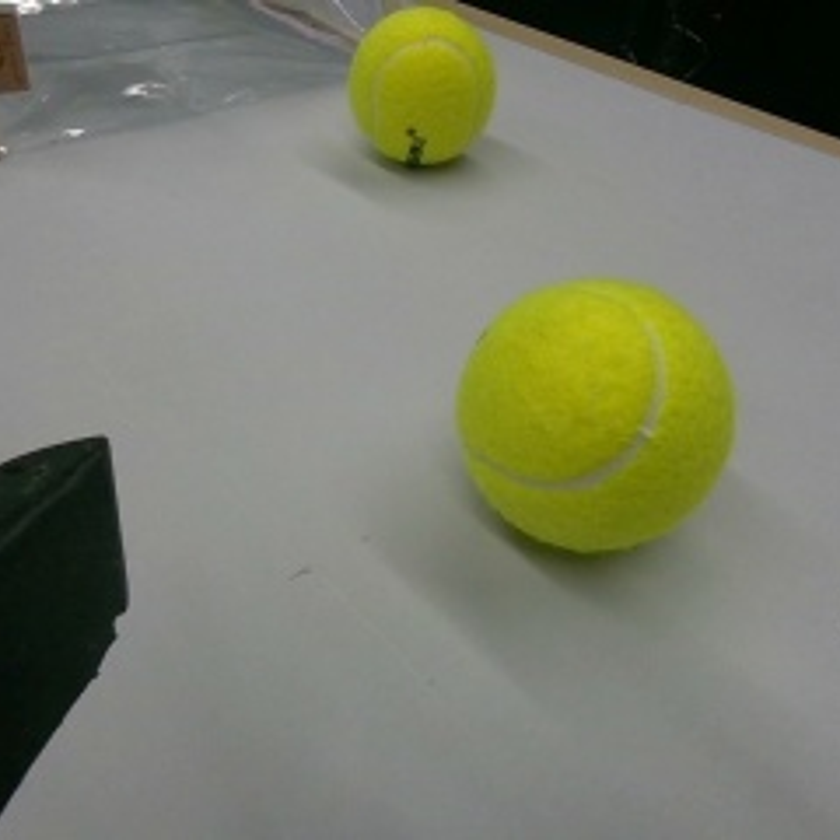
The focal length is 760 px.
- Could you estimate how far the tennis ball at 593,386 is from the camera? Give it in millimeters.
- The depth is 157 millimeters.
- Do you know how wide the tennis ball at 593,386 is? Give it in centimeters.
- It measures about 6.1 centimeters.
